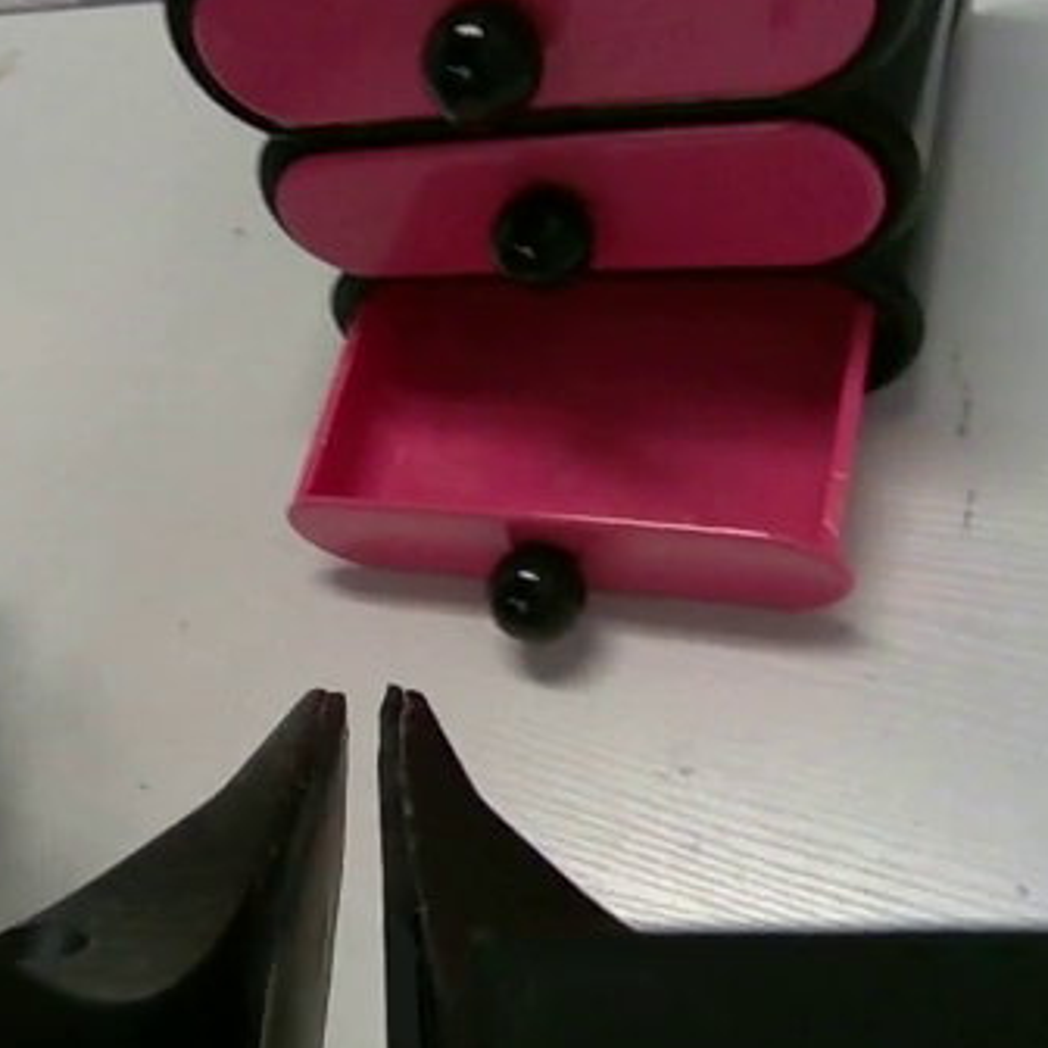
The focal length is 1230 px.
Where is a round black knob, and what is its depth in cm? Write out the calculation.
Position in the image: (478, 51)
Endpoints: (468, 4), (496, 116)
Size in the image = sqrt((496 - 468)^2 + (116 - 4)^2) = 115 px
True size: about 2.7 cm
Distance = focal length * true size / size in the image = 1230 * 2.7 / 115 = 28.9 cm
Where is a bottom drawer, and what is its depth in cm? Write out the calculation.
Position in the image: (619, 410)
Endpoints: (325, 402), (856, 449)
Size in the image = sqrt((856 - 325)^2 + (449 - 402)^2) = 533 px
True size: about 17.3 cm
Distance = focal length * true size / size in the image = 1230 * 17.3 / 533 = 39.9 cm
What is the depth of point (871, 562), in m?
0.362
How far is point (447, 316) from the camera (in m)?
0.442
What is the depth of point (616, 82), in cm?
30.7
